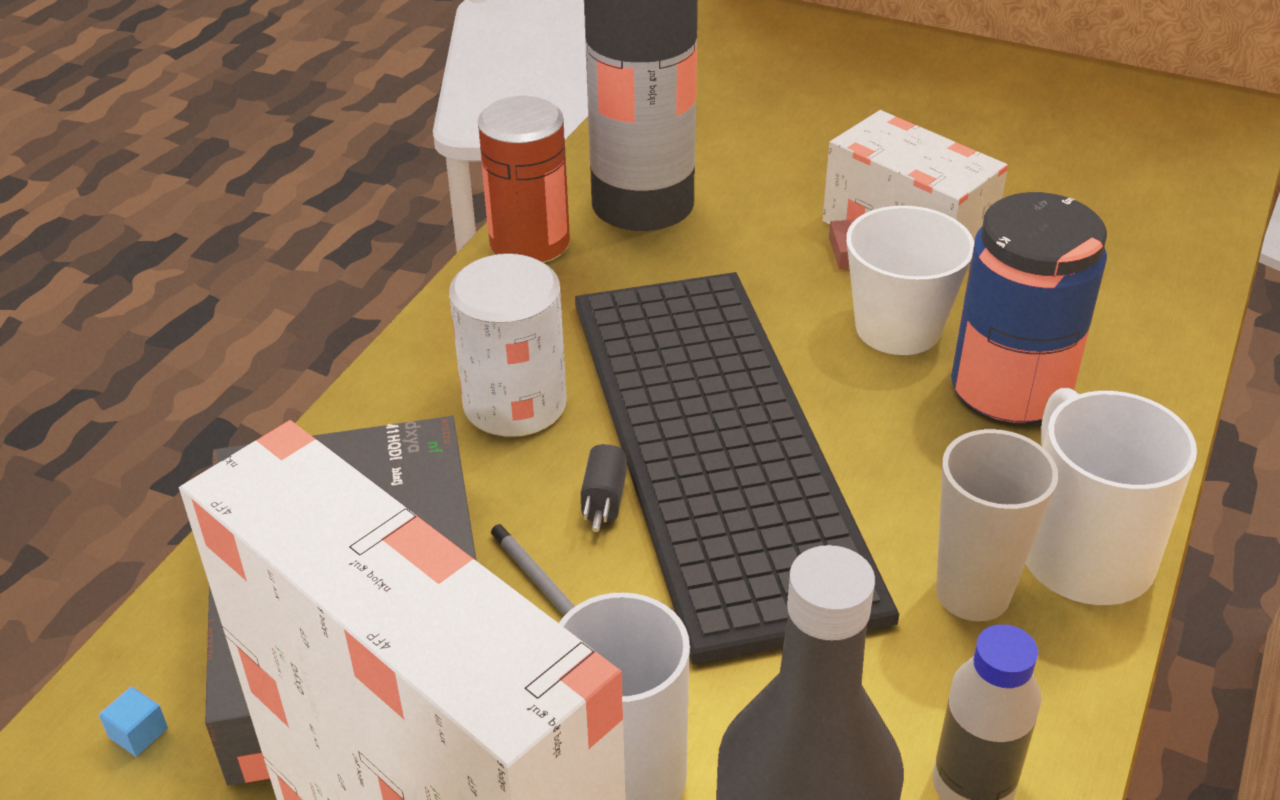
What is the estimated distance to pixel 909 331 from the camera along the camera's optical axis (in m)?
1.054

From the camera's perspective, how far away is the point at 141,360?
7.253ft

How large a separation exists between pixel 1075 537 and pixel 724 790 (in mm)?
371

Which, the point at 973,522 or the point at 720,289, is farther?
the point at 720,289

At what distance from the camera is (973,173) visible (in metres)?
1.117

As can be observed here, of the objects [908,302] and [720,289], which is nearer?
[908,302]

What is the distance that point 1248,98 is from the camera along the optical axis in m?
1.350

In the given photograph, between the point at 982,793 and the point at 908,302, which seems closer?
the point at 982,793

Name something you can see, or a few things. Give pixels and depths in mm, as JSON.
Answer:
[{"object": "bottle", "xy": [989, 718], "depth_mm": 727}, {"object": "cup", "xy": [988, 530], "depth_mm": 820}]

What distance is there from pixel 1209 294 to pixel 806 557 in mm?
732

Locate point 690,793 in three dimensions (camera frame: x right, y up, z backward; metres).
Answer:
(0.028, -0.217, -0.794)

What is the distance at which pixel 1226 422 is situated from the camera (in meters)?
2.080

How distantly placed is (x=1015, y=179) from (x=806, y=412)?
365 mm

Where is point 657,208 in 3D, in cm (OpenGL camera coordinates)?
(1.4, 15.8, -118.5)

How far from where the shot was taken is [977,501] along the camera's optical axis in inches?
31.79

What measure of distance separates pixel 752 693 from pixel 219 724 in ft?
0.984

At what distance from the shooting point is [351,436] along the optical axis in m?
0.926

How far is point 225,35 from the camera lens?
300.4cm
